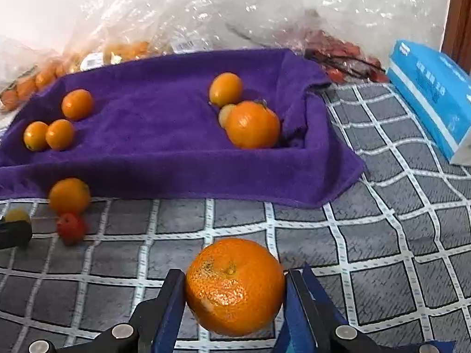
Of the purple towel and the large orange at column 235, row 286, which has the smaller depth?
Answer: The large orange
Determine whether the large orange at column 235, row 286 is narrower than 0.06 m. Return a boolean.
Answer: True
